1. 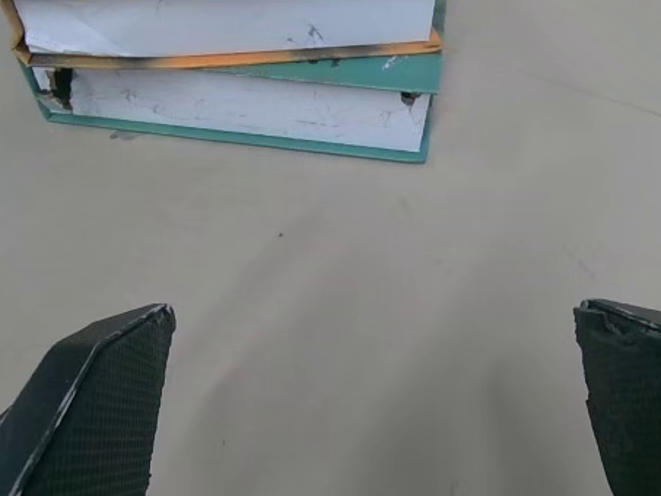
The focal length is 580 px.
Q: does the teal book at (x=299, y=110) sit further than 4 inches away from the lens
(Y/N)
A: Y
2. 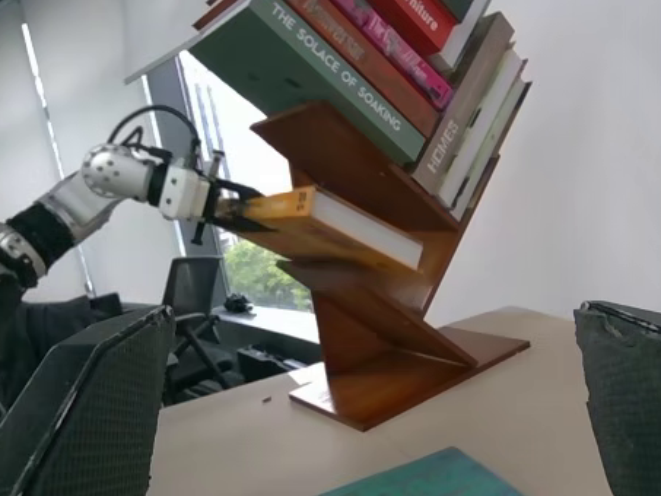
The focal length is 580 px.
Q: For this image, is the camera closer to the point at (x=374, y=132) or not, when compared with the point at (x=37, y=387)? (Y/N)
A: N
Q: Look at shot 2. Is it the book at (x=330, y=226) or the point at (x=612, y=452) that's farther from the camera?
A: book at (x=330, y=226)
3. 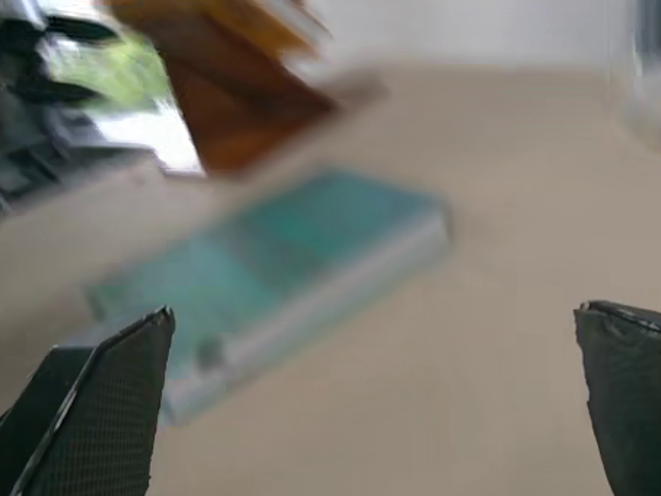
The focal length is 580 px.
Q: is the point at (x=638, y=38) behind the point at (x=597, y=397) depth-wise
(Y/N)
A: Y
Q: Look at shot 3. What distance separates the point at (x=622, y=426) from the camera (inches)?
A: 3.4
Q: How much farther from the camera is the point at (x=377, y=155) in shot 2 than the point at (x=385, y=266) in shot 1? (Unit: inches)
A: 16.7
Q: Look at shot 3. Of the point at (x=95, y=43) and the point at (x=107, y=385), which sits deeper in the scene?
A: point at (x=95, y=43)
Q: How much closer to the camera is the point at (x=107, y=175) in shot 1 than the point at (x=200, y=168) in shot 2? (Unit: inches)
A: 13.6
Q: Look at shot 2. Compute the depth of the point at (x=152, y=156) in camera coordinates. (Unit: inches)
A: 22.3
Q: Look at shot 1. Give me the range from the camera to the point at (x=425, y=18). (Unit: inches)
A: 8.2
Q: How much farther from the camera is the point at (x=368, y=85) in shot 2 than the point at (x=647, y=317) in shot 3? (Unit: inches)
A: 19.1
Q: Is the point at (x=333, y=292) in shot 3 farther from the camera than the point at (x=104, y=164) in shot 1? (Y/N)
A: Y
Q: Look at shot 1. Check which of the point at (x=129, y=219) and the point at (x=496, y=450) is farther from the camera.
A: point at (x=129, y=219)
